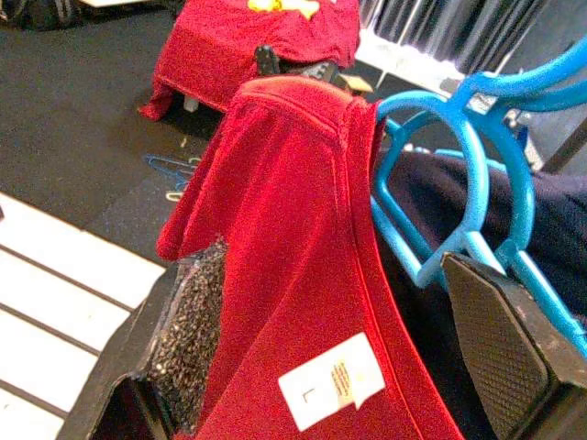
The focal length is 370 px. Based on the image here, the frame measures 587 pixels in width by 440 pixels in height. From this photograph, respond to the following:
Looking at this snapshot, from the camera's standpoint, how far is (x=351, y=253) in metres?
0.17

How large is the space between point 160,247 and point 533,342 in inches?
13.01

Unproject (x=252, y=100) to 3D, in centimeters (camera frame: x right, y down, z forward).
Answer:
(-2.8, -7.8, 25.5)

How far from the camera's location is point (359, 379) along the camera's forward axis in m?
0.16

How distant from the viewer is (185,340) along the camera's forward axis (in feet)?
0.24

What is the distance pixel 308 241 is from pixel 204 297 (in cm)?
11.0

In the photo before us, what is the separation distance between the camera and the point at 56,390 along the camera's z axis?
2.438 ft

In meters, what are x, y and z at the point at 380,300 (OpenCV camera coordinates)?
(0.037, 0.037, 0.162)

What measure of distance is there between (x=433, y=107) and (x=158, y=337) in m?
0.15

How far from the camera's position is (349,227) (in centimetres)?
17.2

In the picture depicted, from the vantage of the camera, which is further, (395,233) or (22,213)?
(22,213)

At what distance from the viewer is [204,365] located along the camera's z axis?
0.260ft

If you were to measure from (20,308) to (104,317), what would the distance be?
0.567 ft

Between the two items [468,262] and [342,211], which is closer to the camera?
[468,262]

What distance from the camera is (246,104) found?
0.26 metres

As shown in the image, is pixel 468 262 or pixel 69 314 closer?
pixel 468 262

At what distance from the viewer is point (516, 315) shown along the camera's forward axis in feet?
0.25
